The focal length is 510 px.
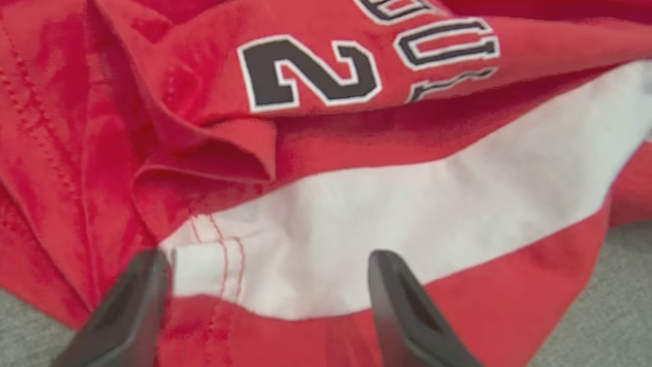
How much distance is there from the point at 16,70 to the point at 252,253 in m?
0.07

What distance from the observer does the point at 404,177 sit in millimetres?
139

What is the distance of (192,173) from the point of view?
4.25 inches

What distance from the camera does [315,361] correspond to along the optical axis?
111 mm

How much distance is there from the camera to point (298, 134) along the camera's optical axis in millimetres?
129

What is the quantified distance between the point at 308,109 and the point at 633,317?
129 millimetres

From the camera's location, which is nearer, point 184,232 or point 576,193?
point 184,232

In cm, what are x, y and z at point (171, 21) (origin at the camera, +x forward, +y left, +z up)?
(12.3, 3.8, 3.9)

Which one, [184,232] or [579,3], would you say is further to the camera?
[579,3]

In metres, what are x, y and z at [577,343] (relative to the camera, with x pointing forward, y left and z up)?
(0.152, -0.073, -0.047)

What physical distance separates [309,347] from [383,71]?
0.217 ft

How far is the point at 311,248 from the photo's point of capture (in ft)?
0.39

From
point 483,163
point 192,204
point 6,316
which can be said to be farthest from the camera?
point 483,163

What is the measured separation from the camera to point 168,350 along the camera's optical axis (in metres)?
0.10

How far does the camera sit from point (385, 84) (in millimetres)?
123

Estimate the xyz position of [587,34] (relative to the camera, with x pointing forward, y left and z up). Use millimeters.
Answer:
(151, -70, 40)

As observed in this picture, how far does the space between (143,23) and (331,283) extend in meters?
0.07

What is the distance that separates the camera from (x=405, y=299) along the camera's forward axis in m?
0.09

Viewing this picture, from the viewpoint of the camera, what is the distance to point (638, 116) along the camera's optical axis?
0.506ft

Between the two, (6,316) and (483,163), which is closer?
(6,316)

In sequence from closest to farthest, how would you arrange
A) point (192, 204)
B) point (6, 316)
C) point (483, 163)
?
point (6, 316)
point (192, 204)
point (483, 163)

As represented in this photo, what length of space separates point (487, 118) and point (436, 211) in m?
0.03
